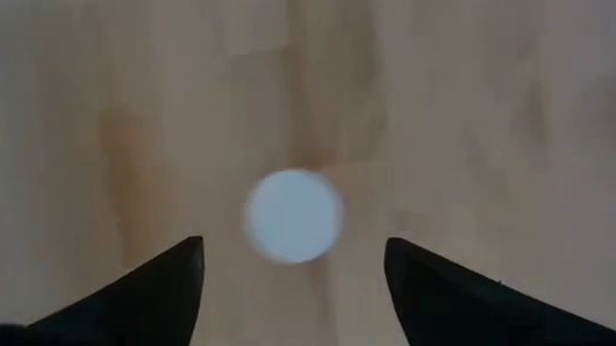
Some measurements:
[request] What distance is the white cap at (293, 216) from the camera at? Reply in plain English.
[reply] The depth of the white cap at (293, 216) is 17.8 centimeters.
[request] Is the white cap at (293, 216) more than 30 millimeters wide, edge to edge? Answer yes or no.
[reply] Yes.
